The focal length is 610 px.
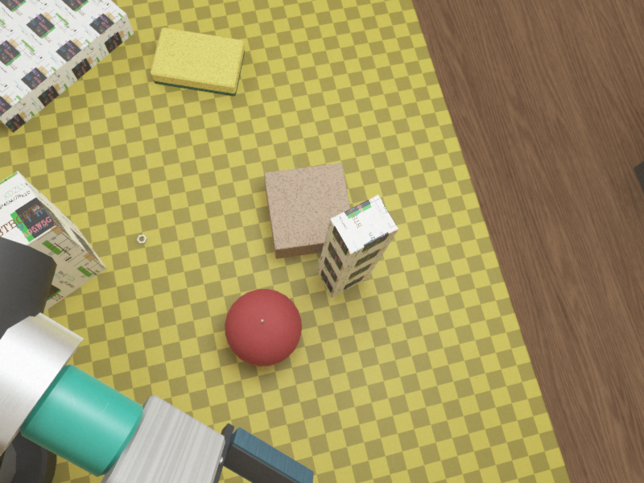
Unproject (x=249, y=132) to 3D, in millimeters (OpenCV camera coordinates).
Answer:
(-91, -138, 770)

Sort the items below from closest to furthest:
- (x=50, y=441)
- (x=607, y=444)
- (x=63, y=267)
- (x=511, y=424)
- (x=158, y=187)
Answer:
1. (x=50, y=441)
2. (x=63, y=267)
3. (x=511, y=424)
4. (x=158, y=187)
5. (x=607, y=444)

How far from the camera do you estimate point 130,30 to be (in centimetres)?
78.9

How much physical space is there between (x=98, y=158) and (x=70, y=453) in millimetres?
468

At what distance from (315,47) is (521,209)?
1.009 meters

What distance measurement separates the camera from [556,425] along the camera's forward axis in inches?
58.73

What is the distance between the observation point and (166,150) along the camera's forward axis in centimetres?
75.6

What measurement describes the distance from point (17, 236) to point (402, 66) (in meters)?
0.516

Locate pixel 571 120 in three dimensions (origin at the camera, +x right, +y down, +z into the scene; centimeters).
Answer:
(70.7, -34.3, 172.7)

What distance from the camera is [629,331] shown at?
1569mm

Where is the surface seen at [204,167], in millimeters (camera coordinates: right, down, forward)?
(-146, -92, 754)

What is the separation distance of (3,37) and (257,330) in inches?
18.79

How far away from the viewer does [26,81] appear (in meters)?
0.724

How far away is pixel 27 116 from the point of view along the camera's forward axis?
0.748 m

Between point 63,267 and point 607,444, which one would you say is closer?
point 63,267

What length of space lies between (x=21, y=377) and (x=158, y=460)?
9.6 centimetres

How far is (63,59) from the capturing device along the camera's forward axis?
2.412ft

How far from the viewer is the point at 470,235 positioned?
2.466ft

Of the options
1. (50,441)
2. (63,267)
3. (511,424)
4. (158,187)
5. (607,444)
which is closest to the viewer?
(50,441)

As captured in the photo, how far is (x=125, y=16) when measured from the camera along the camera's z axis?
0.760 meters

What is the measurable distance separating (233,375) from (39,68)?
432 millimetres

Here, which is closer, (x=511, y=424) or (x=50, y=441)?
(x=50, y=441)
